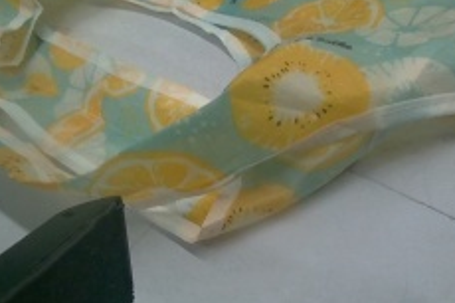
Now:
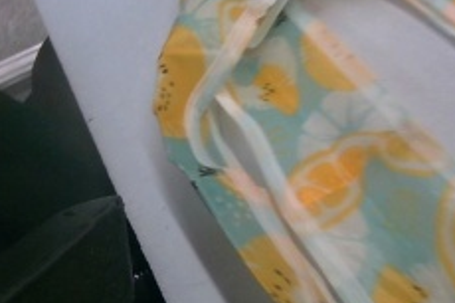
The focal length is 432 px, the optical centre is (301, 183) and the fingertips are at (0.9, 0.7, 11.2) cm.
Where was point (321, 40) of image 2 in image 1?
[61, 42]
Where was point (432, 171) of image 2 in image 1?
[137, 87]
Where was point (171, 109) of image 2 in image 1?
out of view
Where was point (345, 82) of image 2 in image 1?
[78, 60]
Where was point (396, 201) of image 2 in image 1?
[122, 115]
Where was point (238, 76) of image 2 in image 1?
[6, 85]
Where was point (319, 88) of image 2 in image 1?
[65, 72]
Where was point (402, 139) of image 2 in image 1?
[114, 76]
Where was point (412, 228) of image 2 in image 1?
[134, 126]
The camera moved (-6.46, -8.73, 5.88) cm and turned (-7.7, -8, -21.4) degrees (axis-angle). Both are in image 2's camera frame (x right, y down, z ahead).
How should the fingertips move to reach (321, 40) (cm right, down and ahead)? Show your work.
Same point in image 1: (61, 42)
Lens distortion: small
Without the rotation = (61, 42) rotated by (7.7, 8, 21.4) degrees = (198, -84)
Parallax in y = -84 - 40 = -124 px
Pixels from centre = -84 - 183 = -267 px
Depth = (focal length * move down - pixels from centre * move ahead) / parallax = (432 * (-8.73) - (-267) * 5.88) / (-124) = (-3771.36 - (-1569.96)) / (-124) = -2201.4 / (-124) = 17.8 cm
Right of the camera = (x - centre x) * depth / focal length = (321 - 301) * 17.8 / 432 = 0.8 cm
Down from the camera = (y - centre y) * depth / focal length = (40 - 183) * 17.8 / 432 = -5.9 cm
From the fingertips = (right, down, depth) - fingertips = (0.8, -5.9, 17.8) - (0.9, 0.7, 11.2) = (-0.1, -6.6, 6.6) cm
Between the fingers? no
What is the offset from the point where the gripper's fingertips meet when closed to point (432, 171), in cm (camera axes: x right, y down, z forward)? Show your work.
Same point in image 1: (137, 87)
Lens distortion: small
Without the rotation = (137, 87) rotated by (7.7, 8, 21.4) degrees = (252, -14)
Parallax in y = -14 - 171 = -185 px
Pixels from centre = -14 - 183 = -197 px
Depth = (focal length * move down - pixels from centre * move ahead) / parallax = (432 * (-8.73) - (-197) * 5.88) / (-185) = (-3771.36 - (-1158.36)) / (-185) = -2613 / (-185) = 14.1 cm
Right of the camera = (x - centre x) * depth / focal length = (432 - 301) * 14.1 / 432 = 4.3 cm
Down from the camera = (y - centre y) * depth / focal length = (171 - 183) * 14.1 / 432 = -0.4 cm
From the fingertips = (right, down, depth) - fingertips = (4.3, -0.4, 14.1) - (0.9, 0.7, 11.2) = (3.4, -1.1, 2.9) cm
Between the fingers? no
